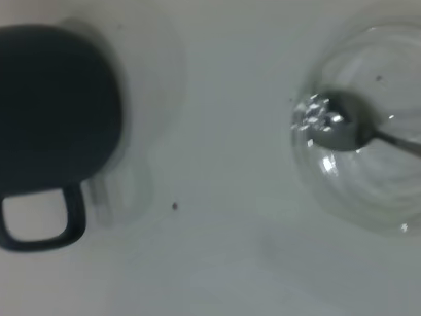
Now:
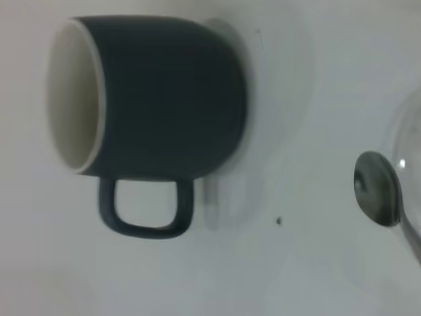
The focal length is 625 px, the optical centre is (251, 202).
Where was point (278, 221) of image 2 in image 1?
[174, 207]
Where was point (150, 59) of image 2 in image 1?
[16, 70]
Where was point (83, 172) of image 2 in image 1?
out of view
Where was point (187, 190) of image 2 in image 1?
[76, 195]
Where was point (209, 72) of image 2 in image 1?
[78, 74]
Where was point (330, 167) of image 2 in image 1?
[216, 147]
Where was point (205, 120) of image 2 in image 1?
[84, 123]
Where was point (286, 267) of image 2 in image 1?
[191, 249]
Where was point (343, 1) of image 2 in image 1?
out of view
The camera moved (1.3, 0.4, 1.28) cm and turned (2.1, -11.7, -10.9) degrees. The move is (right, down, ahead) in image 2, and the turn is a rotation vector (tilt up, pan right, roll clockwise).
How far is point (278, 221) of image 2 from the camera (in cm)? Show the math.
In image 1: (174, 207)
Lens distortion: small
With the camera's turn undone = (174, 207) rotated by (-2.1, 11.7, 10.9) degrees = (300, 227)
Shift in x = 300 − 278 = 22 px
Pixels from centre = 300 − 251 = 49 px
Depth = (focal length × move right − pixels from centre × move ahead) / shift = (625 × 1.3 − 49 × 1.28) / 22 = (812.5 − 62.72) / 22 = 749.78 / 22 = 34.1 cm
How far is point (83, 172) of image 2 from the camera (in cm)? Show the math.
In image 1: out of view, so can't triangulate
Depth by eye ≈ 31.9 cm
